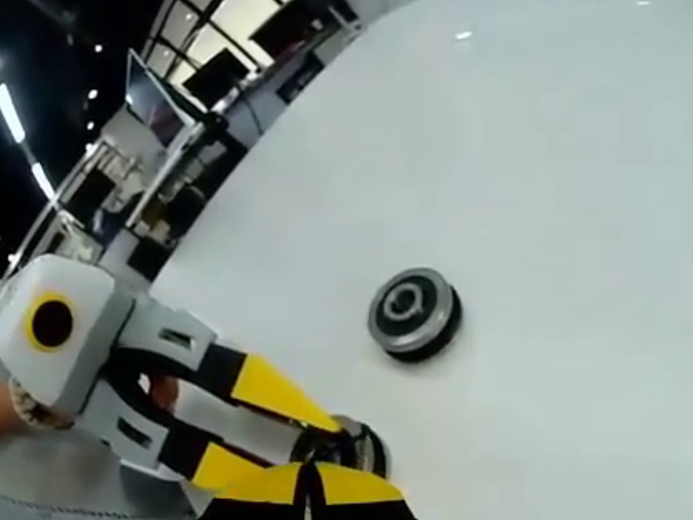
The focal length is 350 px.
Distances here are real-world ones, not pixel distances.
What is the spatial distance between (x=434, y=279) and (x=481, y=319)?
28mm

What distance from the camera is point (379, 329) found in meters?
0.157

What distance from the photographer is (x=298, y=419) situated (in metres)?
0.129

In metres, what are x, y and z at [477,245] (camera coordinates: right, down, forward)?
(0.069, -0.009, 0.177)

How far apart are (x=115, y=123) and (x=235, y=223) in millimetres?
4878

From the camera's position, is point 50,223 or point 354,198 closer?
point 354,198

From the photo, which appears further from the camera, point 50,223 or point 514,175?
point 50,223

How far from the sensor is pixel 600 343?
0.348 feet

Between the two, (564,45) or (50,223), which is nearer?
(564,45)

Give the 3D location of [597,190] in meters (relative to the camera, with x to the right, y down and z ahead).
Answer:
(0.130, -0.038, 0.145)

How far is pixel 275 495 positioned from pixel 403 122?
0.329 metres

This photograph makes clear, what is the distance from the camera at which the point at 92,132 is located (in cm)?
375.4

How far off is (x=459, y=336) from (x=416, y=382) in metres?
0.028

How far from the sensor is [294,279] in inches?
10.44

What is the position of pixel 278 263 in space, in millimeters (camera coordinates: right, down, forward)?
(-58, 3, 298)

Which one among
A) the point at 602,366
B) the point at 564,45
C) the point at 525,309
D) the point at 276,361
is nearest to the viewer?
the point at 602,366

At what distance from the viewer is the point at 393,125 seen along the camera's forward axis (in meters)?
0.335

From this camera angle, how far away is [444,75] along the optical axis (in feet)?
1.124

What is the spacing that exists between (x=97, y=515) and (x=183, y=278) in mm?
331

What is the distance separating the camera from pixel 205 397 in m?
0.239

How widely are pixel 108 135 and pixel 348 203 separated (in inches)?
199.52

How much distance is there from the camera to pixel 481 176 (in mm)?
207

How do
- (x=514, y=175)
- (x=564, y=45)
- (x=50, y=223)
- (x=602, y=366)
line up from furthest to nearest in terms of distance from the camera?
(x=50, y=223) → (x=564, y=45) → (x=514, y=175) → (x=602, y=366)
